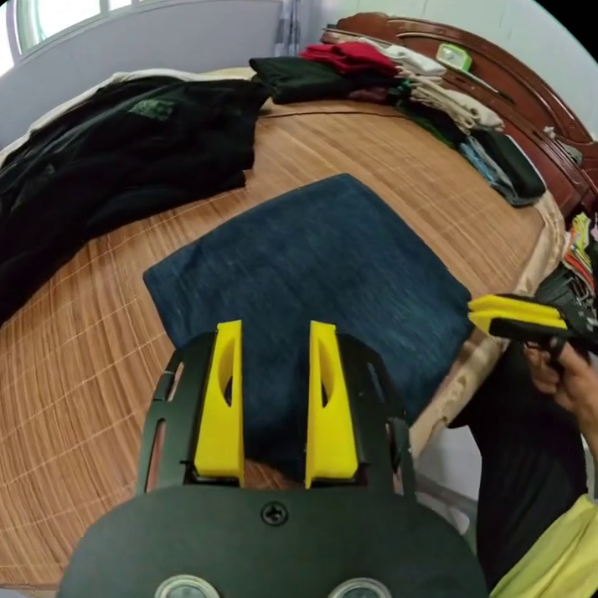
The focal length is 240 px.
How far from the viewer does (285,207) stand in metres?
0.353

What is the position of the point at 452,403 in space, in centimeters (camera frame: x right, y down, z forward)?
(26.5, 16.4, 32.9)

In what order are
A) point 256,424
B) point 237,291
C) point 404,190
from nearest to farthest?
point 256,424 → point 237,291 → point 404,190

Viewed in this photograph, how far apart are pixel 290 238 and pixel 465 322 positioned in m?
0.298

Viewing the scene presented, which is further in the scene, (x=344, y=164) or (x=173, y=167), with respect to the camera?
(x=344, y=164)

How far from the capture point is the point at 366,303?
0.318 metres

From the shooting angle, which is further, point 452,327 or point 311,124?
point 311,124

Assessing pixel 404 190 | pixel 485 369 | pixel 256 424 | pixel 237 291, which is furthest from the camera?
pixel 404 190

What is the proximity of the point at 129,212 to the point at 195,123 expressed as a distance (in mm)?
248

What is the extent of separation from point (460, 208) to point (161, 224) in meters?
0.812

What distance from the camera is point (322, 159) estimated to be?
61.5 cm

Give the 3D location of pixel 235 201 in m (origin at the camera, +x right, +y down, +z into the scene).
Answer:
(-0.130, -0.212, 0.478)

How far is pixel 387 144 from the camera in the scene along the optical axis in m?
0.757

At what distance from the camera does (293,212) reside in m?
0.352

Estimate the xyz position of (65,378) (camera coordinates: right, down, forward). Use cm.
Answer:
(-37.9, 11.7, 24.9)

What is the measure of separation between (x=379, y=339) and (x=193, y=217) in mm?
412

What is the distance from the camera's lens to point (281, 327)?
281 mm

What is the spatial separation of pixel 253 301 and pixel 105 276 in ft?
1.032

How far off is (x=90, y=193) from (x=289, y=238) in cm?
42.8

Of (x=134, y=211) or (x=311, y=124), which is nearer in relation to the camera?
(x=134, y=211)

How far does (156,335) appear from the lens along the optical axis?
12.40 inches

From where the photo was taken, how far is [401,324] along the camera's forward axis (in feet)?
1.006

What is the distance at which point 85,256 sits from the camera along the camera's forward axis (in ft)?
1.197
